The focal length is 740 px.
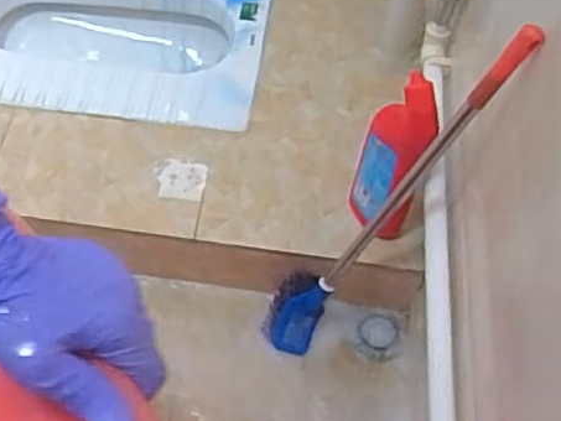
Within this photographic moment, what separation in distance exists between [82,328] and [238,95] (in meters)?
0.789

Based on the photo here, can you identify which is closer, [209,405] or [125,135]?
[209,405]

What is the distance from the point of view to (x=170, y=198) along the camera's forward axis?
96.3 centimetres

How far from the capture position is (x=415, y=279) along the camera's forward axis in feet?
3.073

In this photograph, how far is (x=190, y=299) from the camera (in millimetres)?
1002

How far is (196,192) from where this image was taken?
97.1cm

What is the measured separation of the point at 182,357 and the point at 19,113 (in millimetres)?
423

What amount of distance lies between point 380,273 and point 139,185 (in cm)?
33.3

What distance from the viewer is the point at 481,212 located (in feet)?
2.716

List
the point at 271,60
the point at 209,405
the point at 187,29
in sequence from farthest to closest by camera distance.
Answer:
1. the point at 187,29
2. the point at 271,60
3. the point at 209,405

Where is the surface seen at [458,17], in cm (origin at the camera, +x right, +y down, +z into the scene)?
(21.8, -23.7, 95.9)

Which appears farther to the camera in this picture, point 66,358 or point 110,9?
point 110,9

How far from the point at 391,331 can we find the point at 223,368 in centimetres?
22.6

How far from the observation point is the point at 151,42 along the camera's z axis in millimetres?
1225

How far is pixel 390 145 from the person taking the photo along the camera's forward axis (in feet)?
2.811

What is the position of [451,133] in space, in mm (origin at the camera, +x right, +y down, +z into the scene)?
(164, -74, 745)

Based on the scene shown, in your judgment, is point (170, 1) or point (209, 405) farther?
point (170, 1)

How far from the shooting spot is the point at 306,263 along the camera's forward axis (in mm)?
938

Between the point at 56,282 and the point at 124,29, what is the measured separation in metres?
1.008

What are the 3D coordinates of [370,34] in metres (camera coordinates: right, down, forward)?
(0.133, -0.264, 1.149)

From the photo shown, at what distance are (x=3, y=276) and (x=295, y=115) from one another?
776 millimetres

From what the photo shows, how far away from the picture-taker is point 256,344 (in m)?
0.973

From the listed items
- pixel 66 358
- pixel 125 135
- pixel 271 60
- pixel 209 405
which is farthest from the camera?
pixel 271 60
